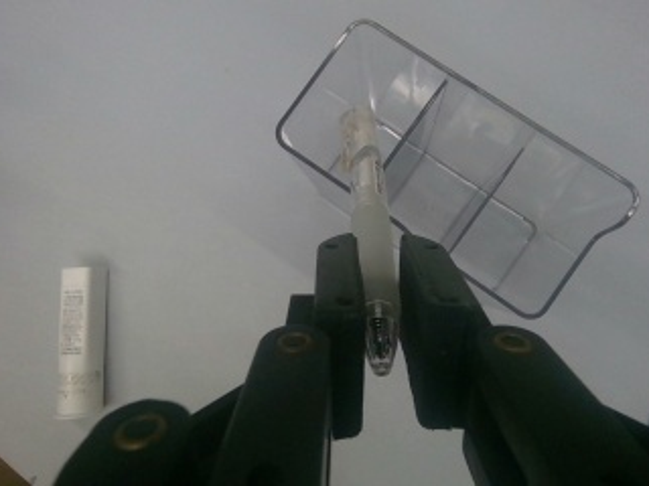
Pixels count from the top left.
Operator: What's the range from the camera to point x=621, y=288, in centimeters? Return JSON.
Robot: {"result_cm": 24.8}
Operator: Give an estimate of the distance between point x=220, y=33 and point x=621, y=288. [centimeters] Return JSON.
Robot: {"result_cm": 29.4}
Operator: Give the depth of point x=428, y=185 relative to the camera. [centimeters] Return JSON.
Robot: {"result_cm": 26.4}
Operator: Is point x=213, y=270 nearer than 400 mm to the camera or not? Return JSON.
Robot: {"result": true}
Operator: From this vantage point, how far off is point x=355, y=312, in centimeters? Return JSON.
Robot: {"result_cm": 7.6}
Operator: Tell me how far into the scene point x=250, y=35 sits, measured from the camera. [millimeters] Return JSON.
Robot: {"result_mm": 289}
